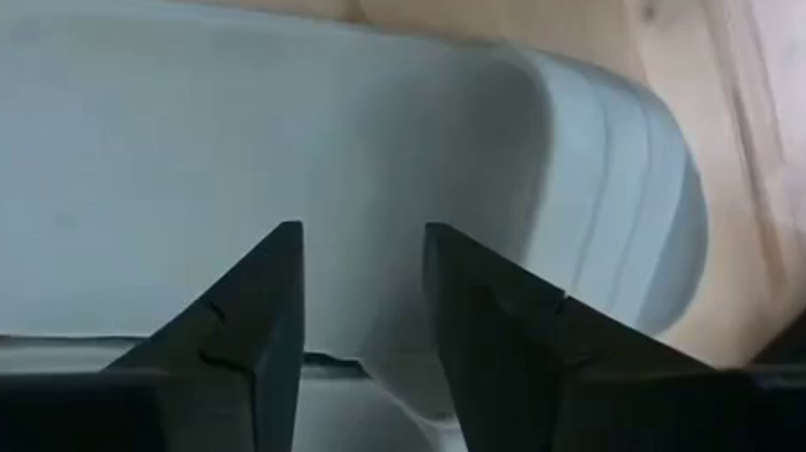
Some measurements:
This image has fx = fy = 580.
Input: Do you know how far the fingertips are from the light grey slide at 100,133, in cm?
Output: 7.2 cm
